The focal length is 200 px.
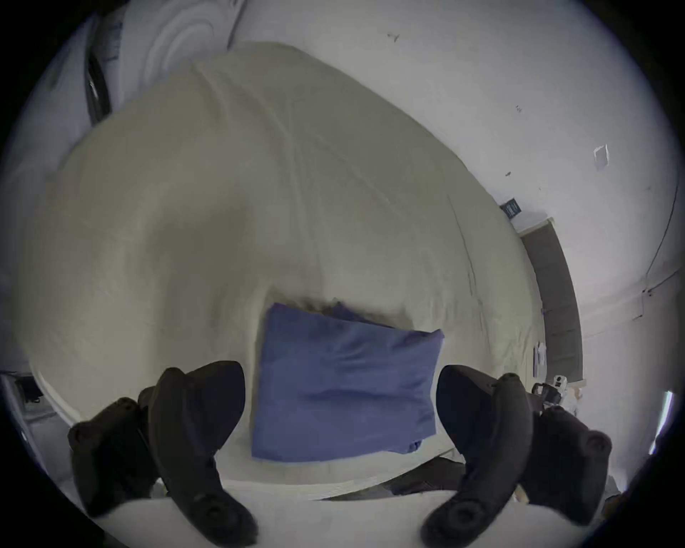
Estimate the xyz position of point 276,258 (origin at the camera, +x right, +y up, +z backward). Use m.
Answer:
(-0.074, 0.018, -0.217)

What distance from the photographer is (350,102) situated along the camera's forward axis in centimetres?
44.6

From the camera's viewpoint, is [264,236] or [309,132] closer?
[264,236]

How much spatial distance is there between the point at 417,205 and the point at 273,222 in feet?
1.01

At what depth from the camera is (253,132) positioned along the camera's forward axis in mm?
245

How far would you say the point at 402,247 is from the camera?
1.071ft

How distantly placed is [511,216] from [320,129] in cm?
150.0

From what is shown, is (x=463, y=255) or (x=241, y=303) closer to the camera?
(x=241, y=303)

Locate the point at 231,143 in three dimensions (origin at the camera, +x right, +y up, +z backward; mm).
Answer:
(-160, 188, -221)

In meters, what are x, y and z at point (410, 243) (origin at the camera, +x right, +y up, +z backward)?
(0.118, 0.056, -0.340)

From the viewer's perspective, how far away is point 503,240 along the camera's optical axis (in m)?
0.76

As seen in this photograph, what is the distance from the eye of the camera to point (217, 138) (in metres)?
0.21

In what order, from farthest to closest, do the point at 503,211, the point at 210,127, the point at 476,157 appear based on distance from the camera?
the point at 503,211 → the point at 476,157 → the point at 210,127

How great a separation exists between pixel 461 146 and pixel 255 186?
42.35 inches

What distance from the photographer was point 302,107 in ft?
1.06

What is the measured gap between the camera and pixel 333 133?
33.7 centimetres

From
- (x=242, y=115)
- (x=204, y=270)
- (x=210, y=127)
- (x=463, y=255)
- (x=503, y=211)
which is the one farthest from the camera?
(x=503, y=211)

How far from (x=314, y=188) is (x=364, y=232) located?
9.7cm

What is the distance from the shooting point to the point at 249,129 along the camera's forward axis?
243mm

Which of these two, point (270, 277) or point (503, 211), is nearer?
point (270, 277)

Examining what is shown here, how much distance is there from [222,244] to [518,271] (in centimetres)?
119.4

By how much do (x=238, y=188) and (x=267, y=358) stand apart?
7.79 inches

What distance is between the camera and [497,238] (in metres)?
0.71
